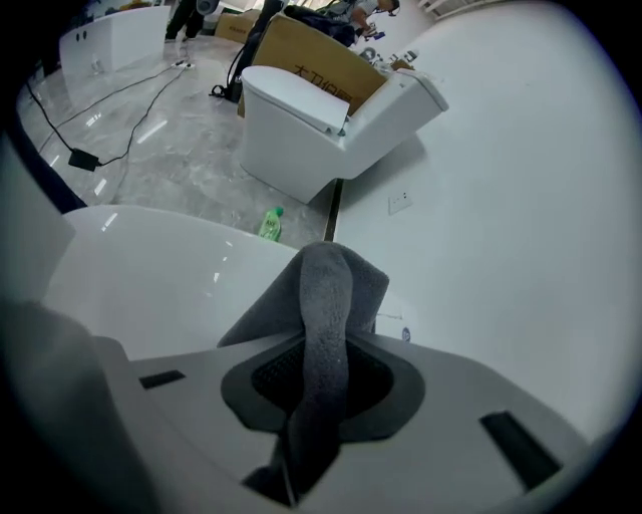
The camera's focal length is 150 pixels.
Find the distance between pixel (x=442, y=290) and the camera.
23.7 cm
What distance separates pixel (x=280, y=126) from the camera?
39.6 cm
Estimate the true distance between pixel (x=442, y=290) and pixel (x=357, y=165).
46.0 cm
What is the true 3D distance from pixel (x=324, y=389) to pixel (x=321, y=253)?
8.6 cm
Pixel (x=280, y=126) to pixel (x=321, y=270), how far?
54.2 cm
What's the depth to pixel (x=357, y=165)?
47.3 cm
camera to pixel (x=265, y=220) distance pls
60.3 cm
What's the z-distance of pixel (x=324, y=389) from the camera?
7.1 cm
